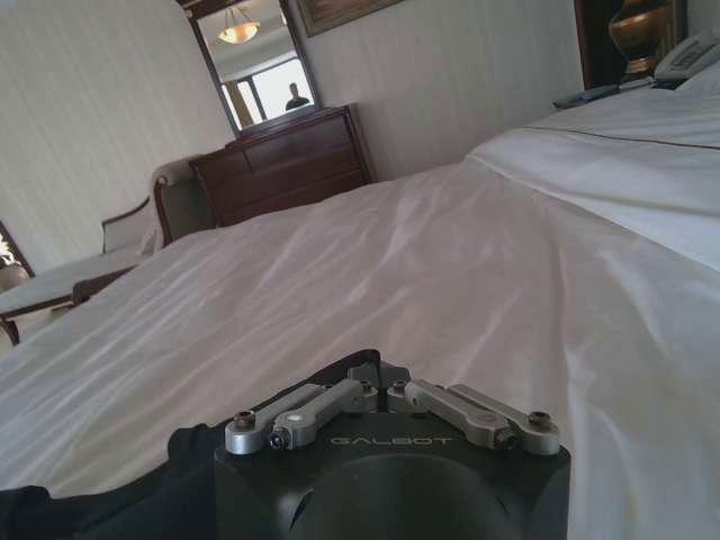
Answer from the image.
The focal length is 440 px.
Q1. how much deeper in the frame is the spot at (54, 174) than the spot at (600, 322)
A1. 3.14 meters

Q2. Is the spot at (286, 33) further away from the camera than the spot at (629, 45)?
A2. yes

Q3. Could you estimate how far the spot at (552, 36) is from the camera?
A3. 2.92 meters

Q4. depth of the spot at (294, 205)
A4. 3.01 meters

